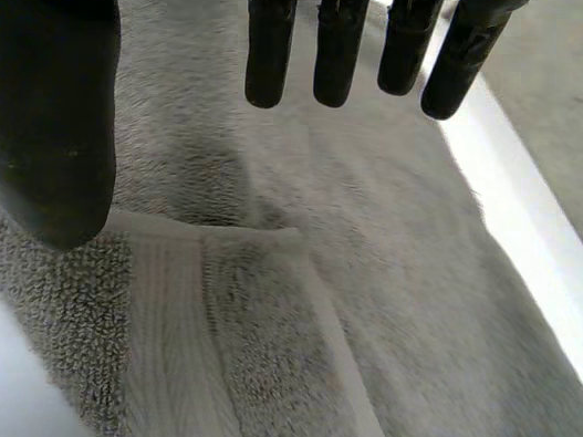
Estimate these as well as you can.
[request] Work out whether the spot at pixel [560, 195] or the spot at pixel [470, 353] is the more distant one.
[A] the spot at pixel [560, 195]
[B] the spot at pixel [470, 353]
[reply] [A]
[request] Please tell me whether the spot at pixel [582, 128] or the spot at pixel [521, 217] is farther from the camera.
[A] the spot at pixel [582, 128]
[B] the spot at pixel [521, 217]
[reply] [A]
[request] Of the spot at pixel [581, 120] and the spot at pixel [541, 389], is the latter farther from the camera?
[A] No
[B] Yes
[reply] [A]
